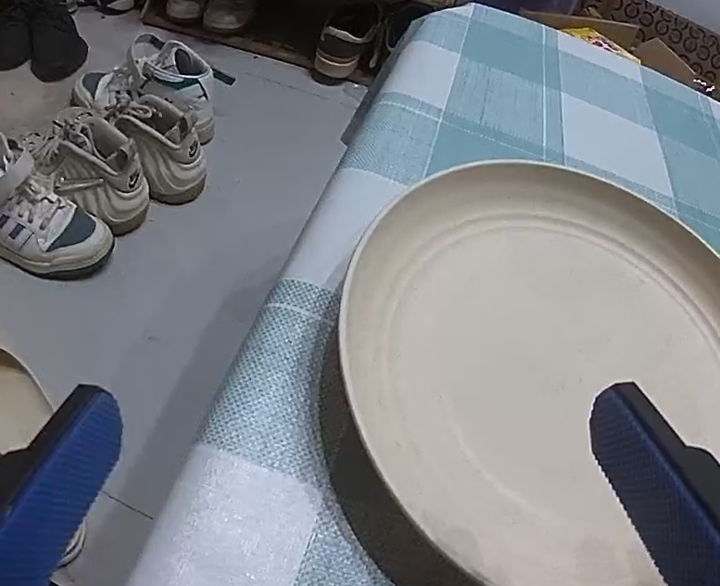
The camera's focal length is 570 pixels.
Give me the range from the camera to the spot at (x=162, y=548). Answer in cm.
It's roughly 14.4 cm from the lens.

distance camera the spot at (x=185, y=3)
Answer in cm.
It's 107.5 cm away.

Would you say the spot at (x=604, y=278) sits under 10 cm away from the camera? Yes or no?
No

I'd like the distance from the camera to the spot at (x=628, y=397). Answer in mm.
The camera is 104 mm from the spot at (x=628, y=397).

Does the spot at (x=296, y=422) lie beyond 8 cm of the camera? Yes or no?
Yes

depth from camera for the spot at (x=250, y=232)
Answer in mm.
Its depth is about 809 mm.

